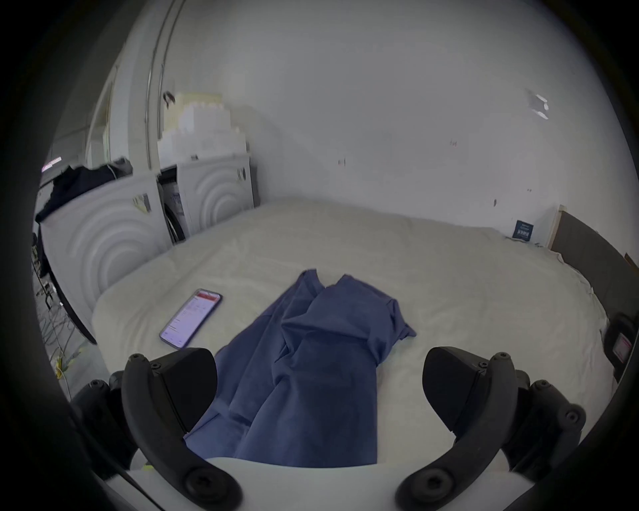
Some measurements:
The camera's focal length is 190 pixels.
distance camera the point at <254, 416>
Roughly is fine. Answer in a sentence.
Looking through the camera, the point at <254, 416> is about 0.17 m away.
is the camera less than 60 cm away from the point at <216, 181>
No.
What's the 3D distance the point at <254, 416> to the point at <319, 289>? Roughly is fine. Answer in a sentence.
Taking depth into account, the point at <254, 416> and the point at <319, 289> are 0.27 m apart.
